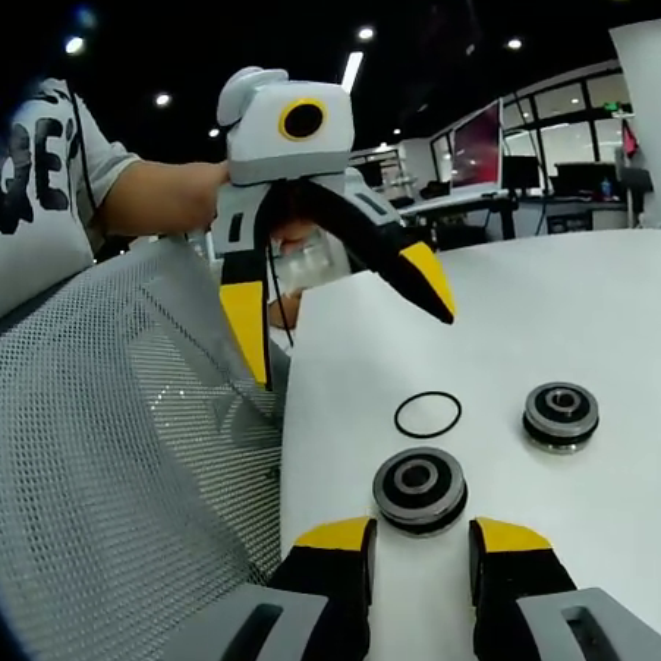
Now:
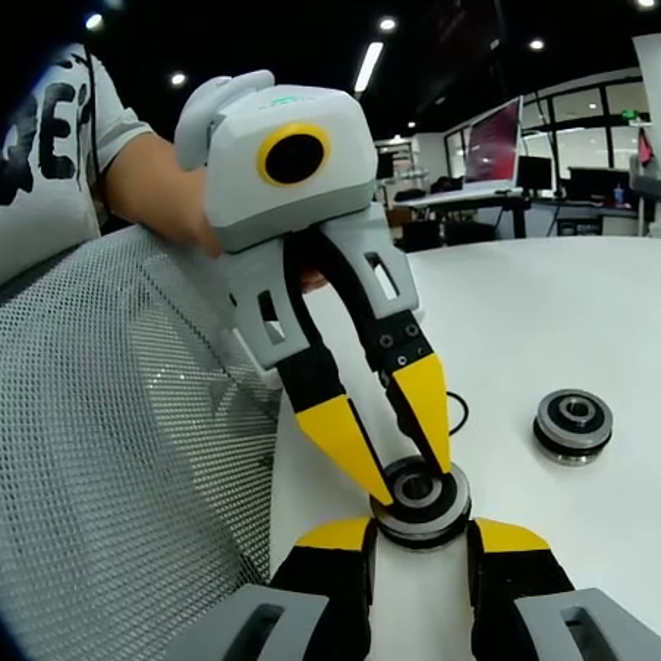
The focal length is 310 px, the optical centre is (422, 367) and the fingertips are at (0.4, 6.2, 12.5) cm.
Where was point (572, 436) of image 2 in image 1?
[560, 425]
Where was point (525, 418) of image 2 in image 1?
[514, 411]
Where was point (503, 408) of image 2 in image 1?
[492, 402]
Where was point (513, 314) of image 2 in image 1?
[502, 313]
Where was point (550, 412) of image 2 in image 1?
[537, 405]
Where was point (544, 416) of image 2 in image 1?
[532, 409]
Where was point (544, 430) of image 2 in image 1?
[532, 421]
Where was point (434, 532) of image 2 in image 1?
[433, 516]
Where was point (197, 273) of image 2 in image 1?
[196, 292]
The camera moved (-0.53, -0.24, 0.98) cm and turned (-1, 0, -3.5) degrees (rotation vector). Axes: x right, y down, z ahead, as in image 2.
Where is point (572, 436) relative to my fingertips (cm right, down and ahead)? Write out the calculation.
Same point in image 1: (560, 425)
Lens distortion: too large to triangulate
Depth ~ 13.3 cm
Right of the camera ~ 7.1 cm
Down from the camera ~ 3.3 cm
Offset = (right, down, depth) - fingertips = (7.1, 3.3, 13.3) - (0.4, 6.2, 12.5) = (6.7, -2.9, 0.8) cm
Would the fingertips close on that exact spot? no
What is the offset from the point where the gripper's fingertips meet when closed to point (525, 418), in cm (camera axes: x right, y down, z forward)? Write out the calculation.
Same point in image 1: (514, 411)
Lens distortion: too large to triangulate
Depth ~ 17.3 cm
Right of the camera ~ 6.0 cm
Down from the camera ~ 3.0 cm
Offset = (right, down, depth) - fingertips = (6.0, 3.0, 17.3) - (0.4, 6.2, 12.5) = (5.6, -3.2, 4.8) cm
Would the fingertips close on that exact spot? no
